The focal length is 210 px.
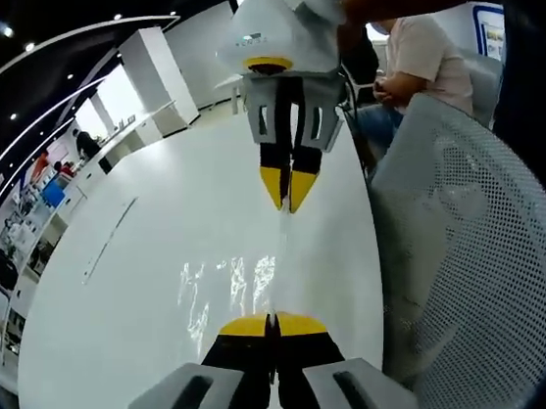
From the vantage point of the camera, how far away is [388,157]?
255 millimetres

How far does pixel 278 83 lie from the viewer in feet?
0.50

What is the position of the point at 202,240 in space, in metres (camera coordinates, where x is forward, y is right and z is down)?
(0.311, -0.112, 0.056)

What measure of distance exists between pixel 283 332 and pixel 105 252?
506 millimetres

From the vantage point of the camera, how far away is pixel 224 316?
8.27 inches

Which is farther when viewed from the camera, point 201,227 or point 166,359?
point 201,227

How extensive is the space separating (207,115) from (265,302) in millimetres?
4514

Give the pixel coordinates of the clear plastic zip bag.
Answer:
(235, 287)

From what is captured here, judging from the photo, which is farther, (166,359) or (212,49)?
(212,49)

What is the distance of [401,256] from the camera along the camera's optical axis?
7.69 inches

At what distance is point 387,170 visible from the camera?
0.832 feet

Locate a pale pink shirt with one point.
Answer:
[424,60]

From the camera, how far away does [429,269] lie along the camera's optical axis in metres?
0.15

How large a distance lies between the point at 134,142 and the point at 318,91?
11.482 feet

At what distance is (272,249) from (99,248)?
48.0cm

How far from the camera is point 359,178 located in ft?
1.02

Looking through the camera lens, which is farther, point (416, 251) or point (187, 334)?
point (187, 334)

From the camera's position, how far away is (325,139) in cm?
15.8

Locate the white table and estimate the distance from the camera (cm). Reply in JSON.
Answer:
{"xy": [135, 314], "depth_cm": 23.3}

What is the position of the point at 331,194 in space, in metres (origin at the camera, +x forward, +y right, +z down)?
(0.305, 0.089, -0.016)
